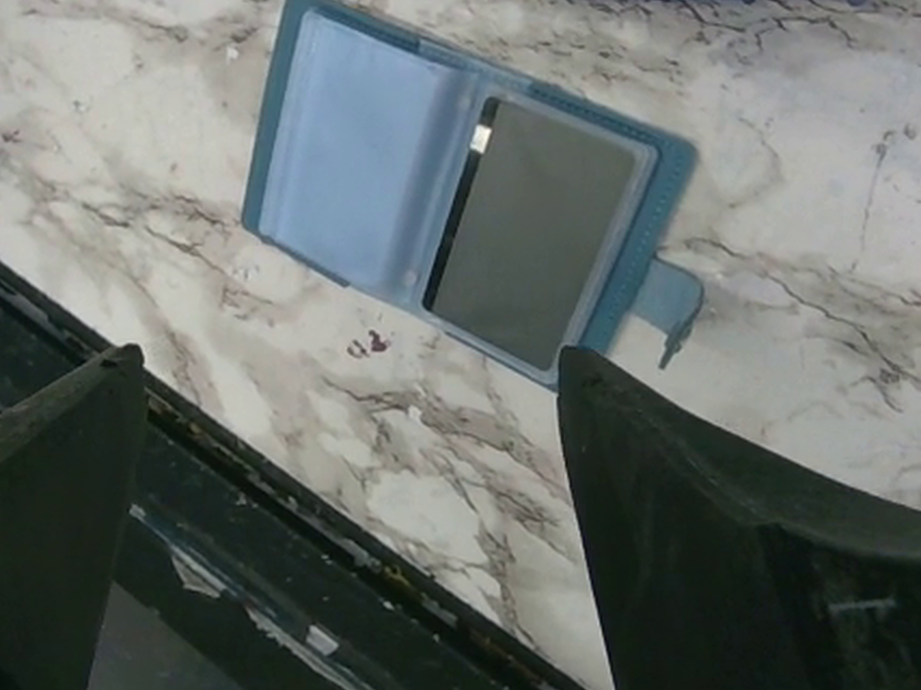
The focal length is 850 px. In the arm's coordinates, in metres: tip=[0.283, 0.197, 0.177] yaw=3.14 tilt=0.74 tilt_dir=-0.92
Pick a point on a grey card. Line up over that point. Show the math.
Grey card: at (538, 231)
Where the gripper would land: (593, 185)
Gap right in the picture ≈ -0.018 m
Gap up in the picture ≈ -0.018 m
Picture right, in the arm's axes = (cos(yaw), sin(yaw)) = (cos(3.14), sin(3.14)) = (-1.000, 0.002)
Picture up, in the arm's axes = (-sin(yaw), cos(yaw)) = (-0.002, -1.000)
Move = gap right · picture right + gap up · picture up = -0.018 · (-1.000, 0.002) + (-0.018) · (-0.002, -1.000) = (0.018, 0.018) m
Target = tip + move = (0.283, 0.197) + (0.018, 0.018) = (0.301, 0.215) m
Distance to move = √(0.018² + 0.018²) = 0.025 m
Lined up already (within 0.02 m)? 0.025 ≥ 0.02, so no
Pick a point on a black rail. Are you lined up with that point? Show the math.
Black rail: at (251, 533)
Where the gripper would land: (593, 185)
Gap right in the picture ≈ -0.170 m
Gap up in the picture ≈ -0.203 m
Picture right, in the arm's axes = (cos(yaw), sin(yaw)) = (cos(3.14), sin(3.14)) = (-1.000, 0.002)
Picture up, in the arm's axes = (-sin(yaw), cos(yaw)) = (-0.002, -1.000)
Move = gap right · picture right + gap up · picture up = -0.170 · (-1.000, 0.002) + (-0.203) · (-0.002, -1.000) = (0.170, 0.203) m
Target = tip + move = (0.283, 0.197) + (0.170, 0.203) = (0.453, 0.400) m
Distance to move = √(0.170² + 0.203²) = 0.265 m
Lined up (within 0.02 m)? 0.265 ≥ 0.02, so no
